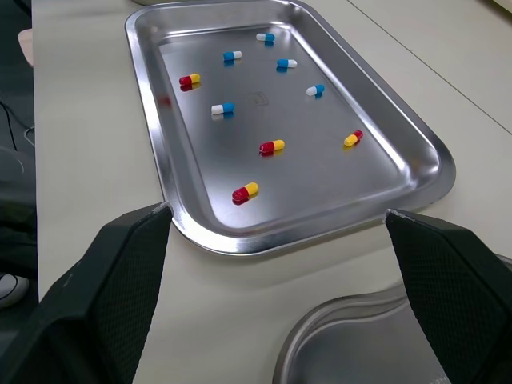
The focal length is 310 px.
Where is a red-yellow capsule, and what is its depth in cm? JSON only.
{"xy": [267, 147], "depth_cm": 24.4}
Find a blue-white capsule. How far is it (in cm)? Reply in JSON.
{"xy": [228, 107], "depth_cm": 26.9}
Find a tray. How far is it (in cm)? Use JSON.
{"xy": [322, 187], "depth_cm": 23.1}
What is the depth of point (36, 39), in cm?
32.2
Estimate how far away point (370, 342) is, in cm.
16.4
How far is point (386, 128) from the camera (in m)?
0.266
